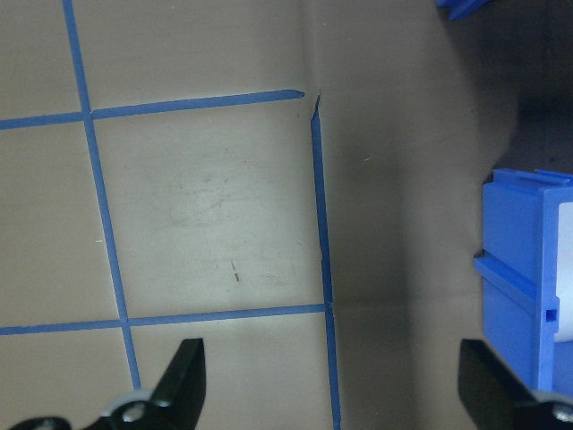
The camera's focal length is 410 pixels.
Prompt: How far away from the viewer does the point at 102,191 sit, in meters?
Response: The camera is 0.457m from the point at 102,191.

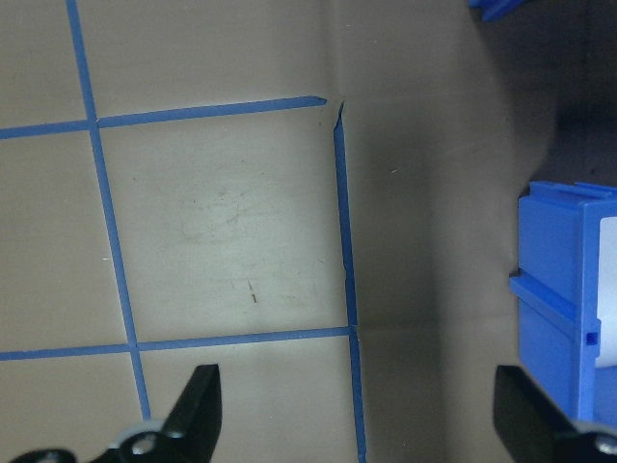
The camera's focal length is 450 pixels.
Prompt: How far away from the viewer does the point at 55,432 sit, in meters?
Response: The camera is 0.512m from the point at 55,432.

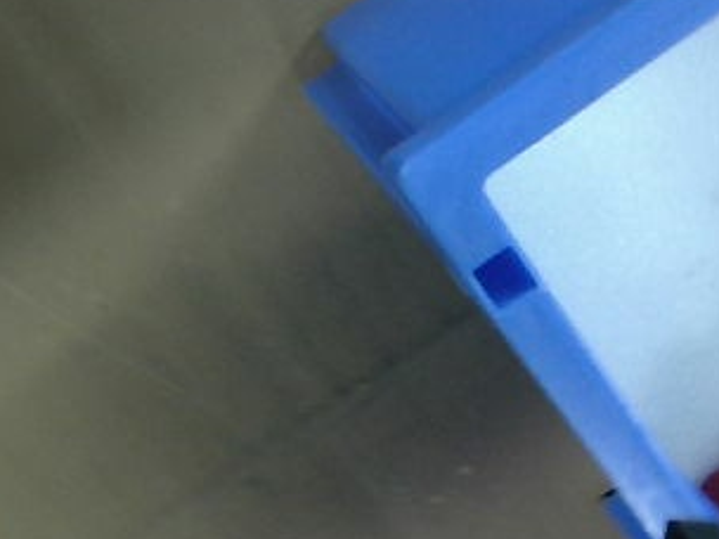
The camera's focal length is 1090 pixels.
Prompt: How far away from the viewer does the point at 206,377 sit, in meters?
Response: The camera is 0.357m from the point at 206,377.

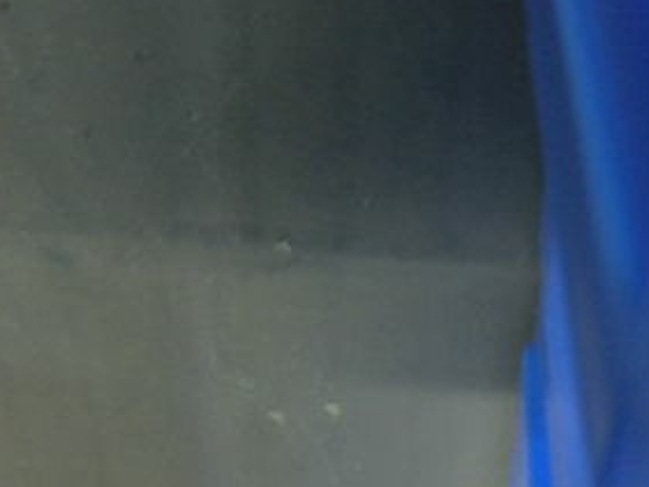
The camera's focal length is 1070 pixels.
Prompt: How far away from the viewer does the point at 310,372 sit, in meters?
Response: The camera is 0.254m from the point at 310,372.

